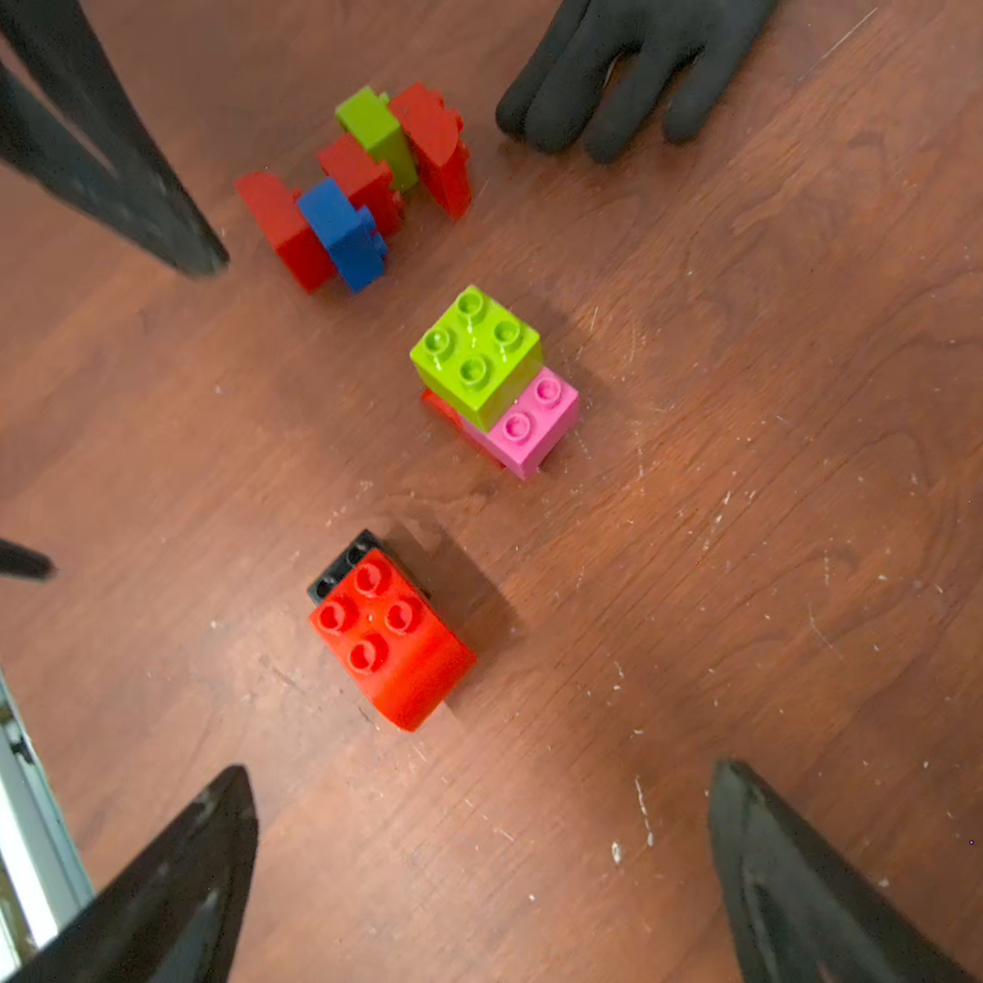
Determine the 3D coordinates of the black glove in the camera frame, defined as x right, y down, z forward, and express them in cm.
Answer:
(2.4, -15.5, 24.7)
